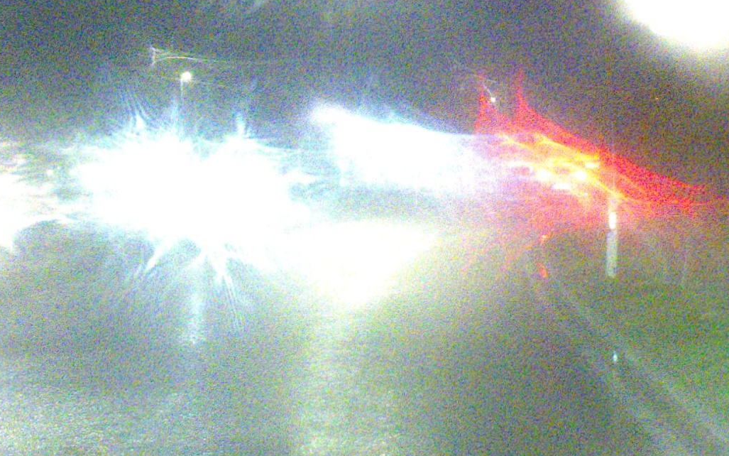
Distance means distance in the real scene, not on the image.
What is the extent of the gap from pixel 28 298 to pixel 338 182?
43.2 meters

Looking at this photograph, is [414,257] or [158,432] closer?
[158,432]

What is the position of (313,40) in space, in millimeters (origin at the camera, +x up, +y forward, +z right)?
(5389, 70521, -1492)

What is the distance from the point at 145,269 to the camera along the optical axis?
112ft

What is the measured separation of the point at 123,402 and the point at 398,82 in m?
55.4

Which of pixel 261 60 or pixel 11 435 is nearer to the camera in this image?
pixel 11 435

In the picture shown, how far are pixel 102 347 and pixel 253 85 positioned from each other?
50.9 meters

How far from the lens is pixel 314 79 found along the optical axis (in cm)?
7063

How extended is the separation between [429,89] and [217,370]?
5308cm

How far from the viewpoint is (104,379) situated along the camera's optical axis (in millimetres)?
17103

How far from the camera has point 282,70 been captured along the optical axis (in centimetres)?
7068

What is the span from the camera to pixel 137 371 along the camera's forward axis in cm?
1814

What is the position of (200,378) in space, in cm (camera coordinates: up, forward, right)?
(-108, 1761, -118)

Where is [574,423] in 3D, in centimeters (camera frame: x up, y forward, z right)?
(-116, 1455, 126)

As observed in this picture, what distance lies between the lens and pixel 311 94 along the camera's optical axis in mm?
70616

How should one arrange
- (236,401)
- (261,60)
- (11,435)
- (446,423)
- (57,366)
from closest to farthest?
(11,435) < (446,423) < (236,401) < (57,366) < (261,60)

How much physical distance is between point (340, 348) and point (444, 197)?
5327mm

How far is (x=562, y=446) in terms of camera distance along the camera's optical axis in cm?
1336

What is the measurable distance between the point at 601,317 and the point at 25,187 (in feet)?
85.7

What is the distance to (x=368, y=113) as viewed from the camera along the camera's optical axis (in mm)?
70659

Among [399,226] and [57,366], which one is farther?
[399,226]

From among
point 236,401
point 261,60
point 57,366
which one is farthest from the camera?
point 261,60

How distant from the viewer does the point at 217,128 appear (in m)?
70.6
